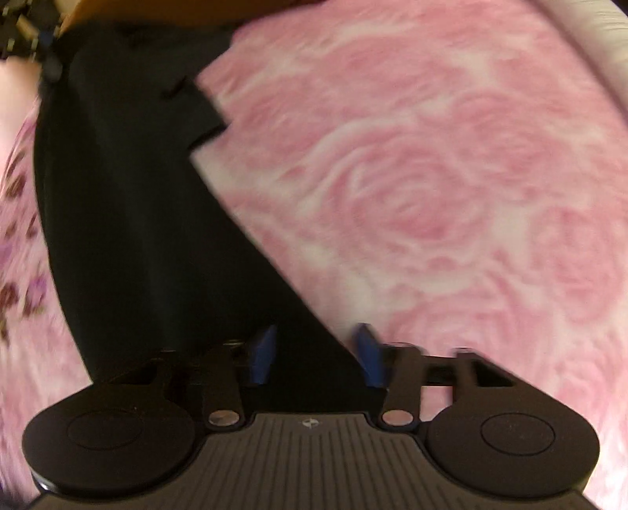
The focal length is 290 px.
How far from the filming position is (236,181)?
0.193m

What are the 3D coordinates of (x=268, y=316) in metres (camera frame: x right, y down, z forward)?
(-0.022, 0.025, 0.156)

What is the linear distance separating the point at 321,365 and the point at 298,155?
0.139 meters

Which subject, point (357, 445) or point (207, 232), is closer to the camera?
point (357, 445)

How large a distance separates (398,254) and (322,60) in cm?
19.5

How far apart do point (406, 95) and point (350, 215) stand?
12.4 cm

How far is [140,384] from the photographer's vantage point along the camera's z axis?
0.069 metres

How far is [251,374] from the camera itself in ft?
0.275

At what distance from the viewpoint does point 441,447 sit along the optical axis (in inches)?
1.79

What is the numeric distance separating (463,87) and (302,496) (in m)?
0.295

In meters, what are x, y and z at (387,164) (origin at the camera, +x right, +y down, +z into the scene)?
(0.053, -0.072, 0.189)

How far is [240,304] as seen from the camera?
156 mm

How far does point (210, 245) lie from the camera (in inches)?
6.43

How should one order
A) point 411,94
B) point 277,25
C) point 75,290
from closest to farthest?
point 75,290 < point 411,94 < point 277,25

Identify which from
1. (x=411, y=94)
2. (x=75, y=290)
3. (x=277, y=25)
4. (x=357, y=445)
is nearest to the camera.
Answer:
(x=357, y=445)

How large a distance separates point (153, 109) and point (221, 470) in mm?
240

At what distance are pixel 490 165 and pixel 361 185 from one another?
10.4 centimetres

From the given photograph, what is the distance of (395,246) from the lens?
0.570 feet

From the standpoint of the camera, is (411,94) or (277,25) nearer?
(411,94)

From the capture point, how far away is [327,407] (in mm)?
150

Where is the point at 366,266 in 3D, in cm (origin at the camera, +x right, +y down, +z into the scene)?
(3.3, -0.2, 17.3)

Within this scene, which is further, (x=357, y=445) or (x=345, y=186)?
(x=345, y=186)

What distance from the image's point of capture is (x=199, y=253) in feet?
0.528
